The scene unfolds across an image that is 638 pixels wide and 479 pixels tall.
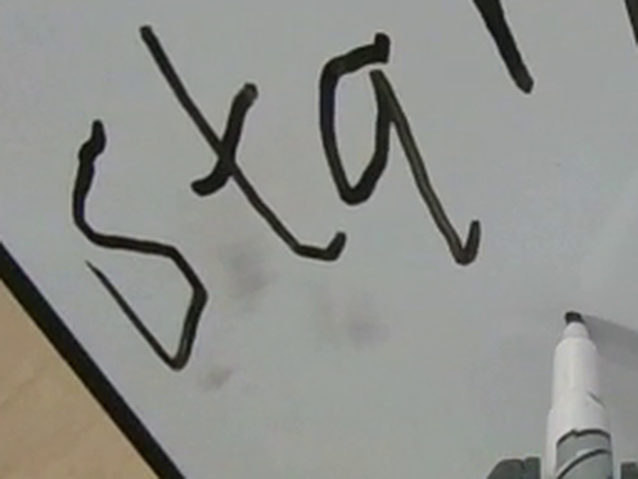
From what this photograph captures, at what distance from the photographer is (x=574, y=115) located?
0.173 metres

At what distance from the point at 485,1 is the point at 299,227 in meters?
0.057

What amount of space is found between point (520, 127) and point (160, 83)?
6.3 cm

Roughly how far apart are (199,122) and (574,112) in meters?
0.067

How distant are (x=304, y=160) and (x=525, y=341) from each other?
52 millimetres

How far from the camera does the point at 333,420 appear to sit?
0.742 ft

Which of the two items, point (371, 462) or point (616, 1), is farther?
point (371, 462)

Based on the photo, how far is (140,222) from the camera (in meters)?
0.218

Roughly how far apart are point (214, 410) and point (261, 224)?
50 millimetres

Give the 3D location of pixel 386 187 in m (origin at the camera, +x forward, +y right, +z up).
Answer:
(0.194, 0.012, 0.009)

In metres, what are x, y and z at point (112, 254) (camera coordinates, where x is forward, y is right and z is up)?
(0.224, -0.038, -0.003)

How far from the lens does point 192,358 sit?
0.231m

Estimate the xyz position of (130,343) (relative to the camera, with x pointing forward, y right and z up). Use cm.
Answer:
(23.5, -3.6, -2.2)

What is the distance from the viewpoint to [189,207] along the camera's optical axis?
0.211 meters

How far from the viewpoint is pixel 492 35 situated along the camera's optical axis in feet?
0.565

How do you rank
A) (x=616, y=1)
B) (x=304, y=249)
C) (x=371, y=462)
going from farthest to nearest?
1. (x=371, y=462)
2. (x=304, y=249)
3. (x=616, y=1)

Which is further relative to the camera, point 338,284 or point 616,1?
point 338,284

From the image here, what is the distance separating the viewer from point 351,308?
210mm

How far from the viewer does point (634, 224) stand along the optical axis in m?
0.179

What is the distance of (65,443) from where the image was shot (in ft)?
1.276

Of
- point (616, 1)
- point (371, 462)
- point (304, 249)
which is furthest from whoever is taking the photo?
point (371, 462)

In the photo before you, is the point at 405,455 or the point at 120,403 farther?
the point at 120,403
